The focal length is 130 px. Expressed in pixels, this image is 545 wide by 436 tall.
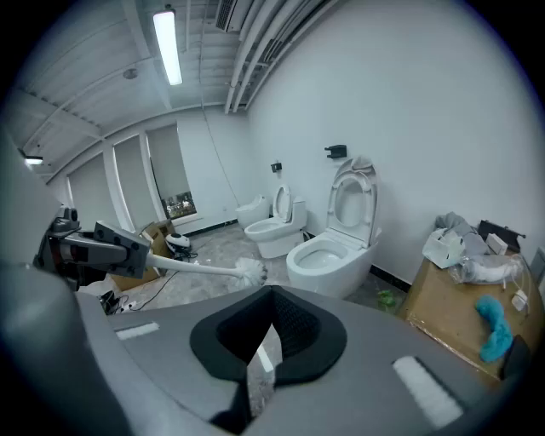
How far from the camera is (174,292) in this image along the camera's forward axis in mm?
1094

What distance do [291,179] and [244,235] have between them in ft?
4.12

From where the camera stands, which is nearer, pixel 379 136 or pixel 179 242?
pixel 379 136

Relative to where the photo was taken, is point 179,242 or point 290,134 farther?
point 179,242

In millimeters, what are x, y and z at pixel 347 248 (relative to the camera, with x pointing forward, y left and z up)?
(771, -495, -192)

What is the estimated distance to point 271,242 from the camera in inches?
57.31

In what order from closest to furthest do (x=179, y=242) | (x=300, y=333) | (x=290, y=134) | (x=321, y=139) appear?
(x=300, y=333)
(x=321, y=139)
(x=290, y=134)
(x=179, y=242)

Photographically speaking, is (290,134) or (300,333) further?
(290,134)

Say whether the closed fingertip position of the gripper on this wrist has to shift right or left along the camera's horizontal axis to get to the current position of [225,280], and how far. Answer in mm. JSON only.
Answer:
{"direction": "left", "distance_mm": 489}

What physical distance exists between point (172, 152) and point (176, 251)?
2155mm

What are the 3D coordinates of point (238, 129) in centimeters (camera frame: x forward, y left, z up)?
(252.4, 75.1, 202.1)

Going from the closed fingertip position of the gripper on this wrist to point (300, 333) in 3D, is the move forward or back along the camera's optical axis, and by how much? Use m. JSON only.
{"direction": "back", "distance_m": 0.045}

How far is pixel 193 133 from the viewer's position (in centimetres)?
218.6

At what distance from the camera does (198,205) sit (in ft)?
8.61

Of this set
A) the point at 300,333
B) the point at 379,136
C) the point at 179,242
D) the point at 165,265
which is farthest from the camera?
the point at 179,242

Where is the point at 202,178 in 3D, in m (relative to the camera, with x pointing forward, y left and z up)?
(2.512, 1.505, 0.881)

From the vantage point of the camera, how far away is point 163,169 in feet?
7.39

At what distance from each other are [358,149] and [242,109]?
113.17 inches

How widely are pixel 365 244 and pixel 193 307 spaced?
2.989 feet

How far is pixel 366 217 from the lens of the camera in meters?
0.69

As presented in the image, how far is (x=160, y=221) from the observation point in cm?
215.2

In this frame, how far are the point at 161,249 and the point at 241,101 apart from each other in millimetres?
3140

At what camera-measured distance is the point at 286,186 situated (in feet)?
4.63

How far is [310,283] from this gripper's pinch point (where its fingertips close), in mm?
650

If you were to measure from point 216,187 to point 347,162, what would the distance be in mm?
2597

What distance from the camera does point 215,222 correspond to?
112.32 inches

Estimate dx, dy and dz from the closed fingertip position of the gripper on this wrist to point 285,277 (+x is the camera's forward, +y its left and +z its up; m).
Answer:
(1.079, -0.139, -0.511)
